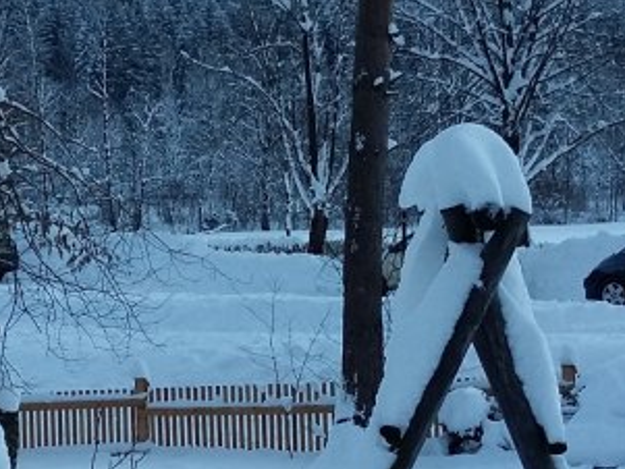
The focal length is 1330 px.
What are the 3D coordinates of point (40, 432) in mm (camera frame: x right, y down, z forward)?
(-2997, 2186, 14386)

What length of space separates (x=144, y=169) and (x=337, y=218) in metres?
8.74

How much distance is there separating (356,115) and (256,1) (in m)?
32.1

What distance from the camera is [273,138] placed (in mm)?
42619

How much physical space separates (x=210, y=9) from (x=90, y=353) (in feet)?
188

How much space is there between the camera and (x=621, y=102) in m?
56.9

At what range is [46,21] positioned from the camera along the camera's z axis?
71.7 m

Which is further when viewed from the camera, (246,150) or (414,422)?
(246,150)

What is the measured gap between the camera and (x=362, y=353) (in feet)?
42.1

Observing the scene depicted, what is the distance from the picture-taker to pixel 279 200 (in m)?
58.5

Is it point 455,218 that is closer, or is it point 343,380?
point 455,218

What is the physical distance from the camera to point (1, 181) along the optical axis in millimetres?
7529

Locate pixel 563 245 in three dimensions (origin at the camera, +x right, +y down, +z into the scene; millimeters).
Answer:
(5441, 260, 29460)

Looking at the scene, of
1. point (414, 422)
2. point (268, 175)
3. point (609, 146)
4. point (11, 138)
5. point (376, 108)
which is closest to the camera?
point (414, 422)

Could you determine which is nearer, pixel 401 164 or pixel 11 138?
pixel 11 138

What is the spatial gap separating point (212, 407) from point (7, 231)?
598 cm

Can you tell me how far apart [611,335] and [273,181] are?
33.0 meters

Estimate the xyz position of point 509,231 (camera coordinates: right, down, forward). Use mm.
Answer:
(840, -11, 5778)

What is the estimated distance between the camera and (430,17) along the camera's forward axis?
2720 cm

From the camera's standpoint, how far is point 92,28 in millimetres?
69460

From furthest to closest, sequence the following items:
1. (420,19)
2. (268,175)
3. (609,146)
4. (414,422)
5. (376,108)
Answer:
(609,146) > (268,175) > (420,19) > (376,108) > (414,422)

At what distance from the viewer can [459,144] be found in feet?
19.1

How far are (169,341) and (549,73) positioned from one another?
9228 mm
